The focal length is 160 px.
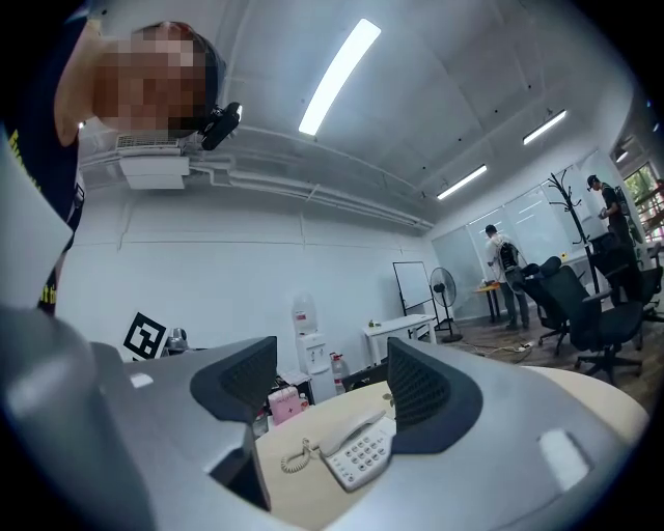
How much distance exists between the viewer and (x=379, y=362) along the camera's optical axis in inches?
62.62

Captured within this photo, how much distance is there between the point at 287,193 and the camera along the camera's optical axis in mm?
2057

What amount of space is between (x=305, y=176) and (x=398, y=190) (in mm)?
2462

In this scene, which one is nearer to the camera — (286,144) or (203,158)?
(203,158)

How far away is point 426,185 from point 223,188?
14.674 ft

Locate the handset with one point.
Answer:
[353,430]

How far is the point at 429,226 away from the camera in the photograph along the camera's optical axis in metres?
3.963

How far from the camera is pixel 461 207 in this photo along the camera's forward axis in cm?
336.2

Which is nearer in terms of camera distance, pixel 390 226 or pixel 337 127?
pixel 337 127

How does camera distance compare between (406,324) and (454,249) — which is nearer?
(406,324)

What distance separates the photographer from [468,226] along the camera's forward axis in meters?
3.244

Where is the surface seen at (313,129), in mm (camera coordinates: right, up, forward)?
(-175, 1340, 1283)

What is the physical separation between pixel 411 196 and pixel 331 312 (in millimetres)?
3748

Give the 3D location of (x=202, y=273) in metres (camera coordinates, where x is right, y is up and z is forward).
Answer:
(-1.538, -0.123, 1.571)

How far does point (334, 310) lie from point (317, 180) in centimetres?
233.3

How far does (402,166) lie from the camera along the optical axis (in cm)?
304.0

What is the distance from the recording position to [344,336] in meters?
2.178

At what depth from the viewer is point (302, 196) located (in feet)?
7.127
